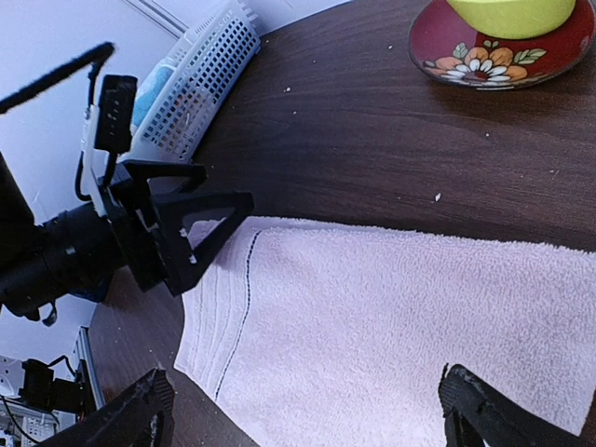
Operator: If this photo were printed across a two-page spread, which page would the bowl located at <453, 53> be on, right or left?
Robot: right
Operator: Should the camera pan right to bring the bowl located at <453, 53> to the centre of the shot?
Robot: yes
